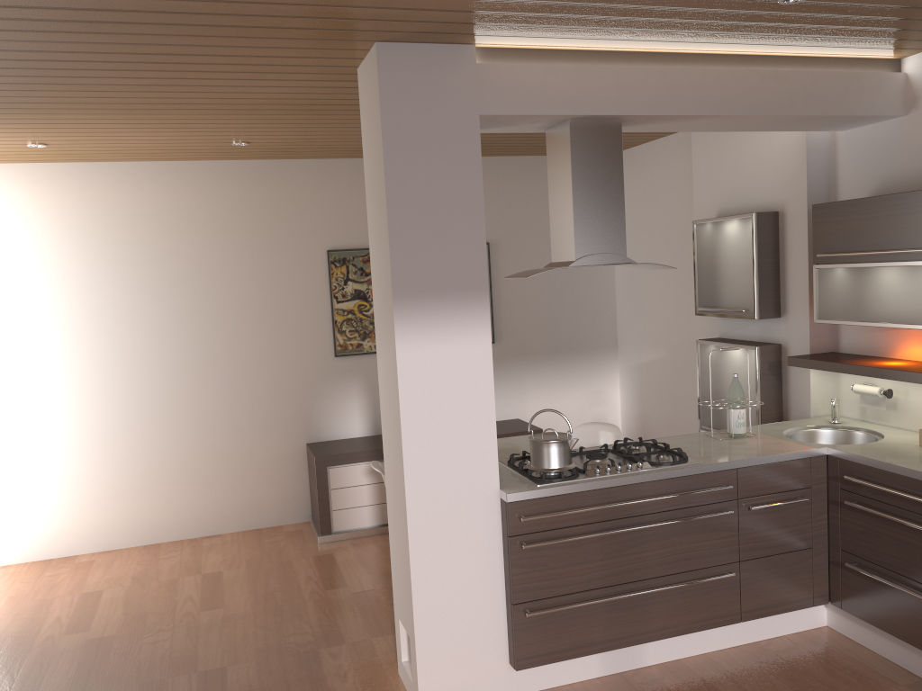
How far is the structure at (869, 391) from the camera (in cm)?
406.3
